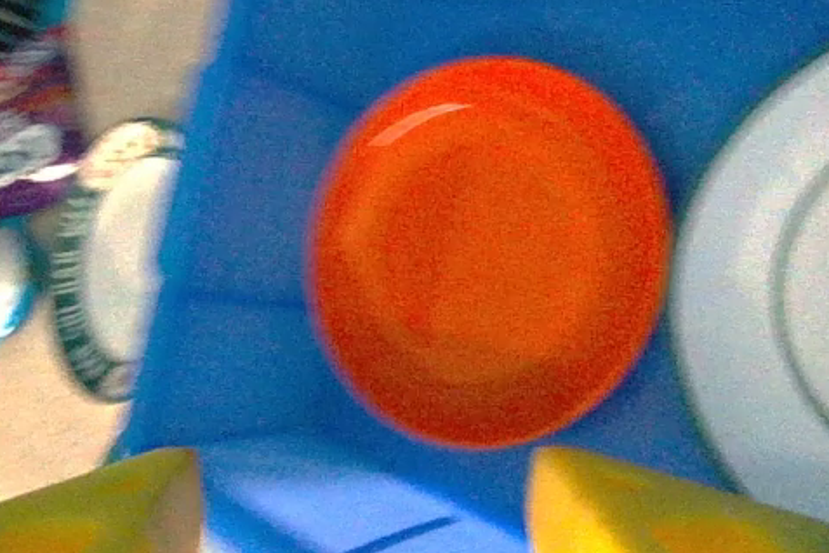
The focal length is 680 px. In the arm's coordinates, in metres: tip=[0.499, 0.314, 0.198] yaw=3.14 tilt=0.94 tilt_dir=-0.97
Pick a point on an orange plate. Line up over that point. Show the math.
Orange plate: at (492, 249)
Going straight down, the gripper lands at: (685, 438)
Offset right in the picture ≈ -0.061 m
Offset up in the picture ≈ 0.072 m
Picture right, in the arm's axes = (cos(yaw), sin(yaw)) = (cos(3.14), sin(3.14)) = (-1.000, 0.002)
Picture up, in the arm's axes = (-sin(yaw), cos(yaw)) = (-0.002, -1.000)
Move = offset right × picture right + offset up × picture up = -0.061 × (-1.000, 0.002) + 0.072 × (-0.002, -1.000) = (0.061, -0.072) m
Target = tip + move = (0.499, 0.314) + (0.061, -0.072) = (0.560, 0.242) m
Length of the move = √(0.061² + (-0.072)²) = 0.094 m
Lined up to begin with (within 0.02 m)? 0.094 ≥ 0.02, so no
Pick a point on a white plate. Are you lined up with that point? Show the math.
White plate: at (822, 310)
Going straight down, the gripper lands at: (685, 438)
Offset right in the picture ≈ 0.045 m
Offset up in the picture ≈ 0.036 m
Picture right, in the arm's axes = (cos(yaw), sin(yaw)) = (cos(3.14), sin(3.14)) = (-1.000, 0.002)
Picture up, in the arm's axes = (-sin(yaw), cos(yaw)) = (-0.002, -1.000)
Move = offset right × picture right + offset up × picture up = 0.045 × (-1.000, 0.002) + 0.036 × (-0.002, -1.000) = (-0.045, -0.036) m
Target = tip + move = (0.499, 0.314) + (-0.045, -0.036) = (0.454, 0.278) m
Length of the move = √((-0.045)² + (-0.036)²) = 0.058 m
Lined up (within 0.02 m)? 0.058 ≥ 0.02, so no
